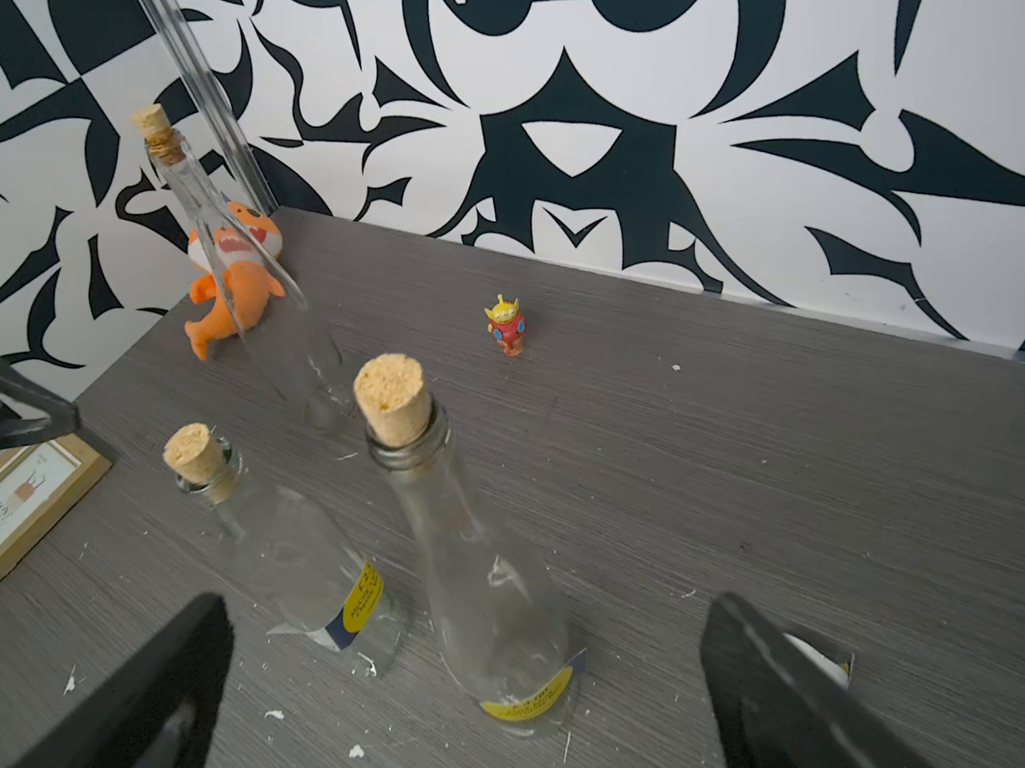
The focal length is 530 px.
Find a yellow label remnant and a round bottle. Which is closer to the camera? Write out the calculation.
Yellow label remnant: at (526, 705), depth ≈ 29.1 cm
Round bottle: at (483, 573), depth ≈ 22.3 cm
Comparison: 22.3 < 29.1
Answer: round bottle
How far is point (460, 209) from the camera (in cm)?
75.7
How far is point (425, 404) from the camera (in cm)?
16.4
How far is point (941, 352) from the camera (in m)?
0.50
